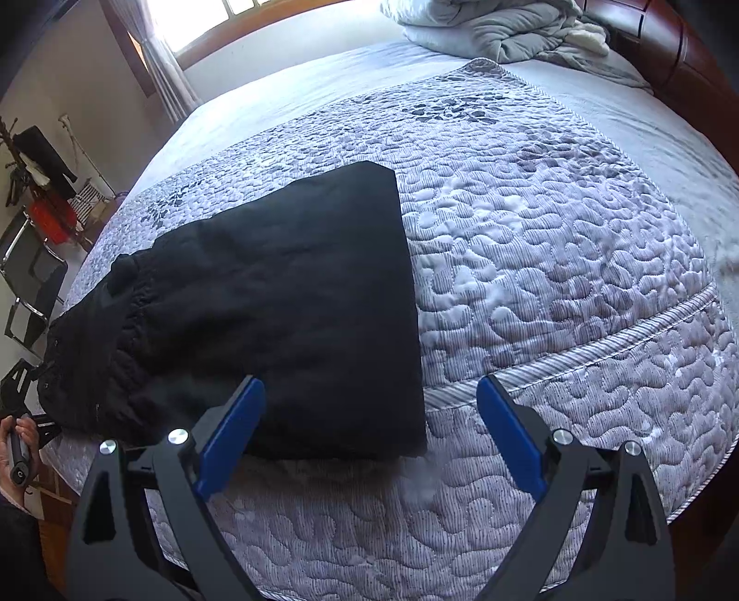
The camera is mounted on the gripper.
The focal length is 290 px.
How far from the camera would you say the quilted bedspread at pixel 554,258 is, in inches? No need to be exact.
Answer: 7
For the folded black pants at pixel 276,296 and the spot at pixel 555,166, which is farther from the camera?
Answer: spot at pixel 555,166
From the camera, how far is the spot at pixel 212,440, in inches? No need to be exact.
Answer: 3
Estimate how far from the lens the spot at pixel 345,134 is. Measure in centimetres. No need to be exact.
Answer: 40
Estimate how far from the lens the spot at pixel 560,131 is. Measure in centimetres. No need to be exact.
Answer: 28
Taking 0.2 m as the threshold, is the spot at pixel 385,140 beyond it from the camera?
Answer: Yes.
